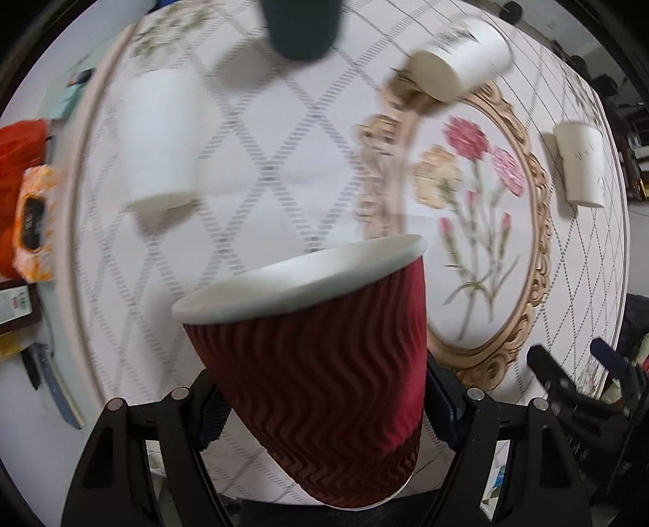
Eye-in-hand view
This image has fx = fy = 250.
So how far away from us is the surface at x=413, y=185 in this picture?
The depth of the surface at x=413, y=185 is 17.7 cm.
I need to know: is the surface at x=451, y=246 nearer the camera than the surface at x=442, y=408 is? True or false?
false
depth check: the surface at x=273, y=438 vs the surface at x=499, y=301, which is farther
Of the pair the surface at x=273, y=438 and the surface at x=499, y=301, the one farther out is the surface at x=499, y=301.
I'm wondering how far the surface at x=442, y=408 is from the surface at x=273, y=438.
Taking depth into account, the surface at x=273, y=438 and the surface at x=442, y=408 are 5.8 cm apart.
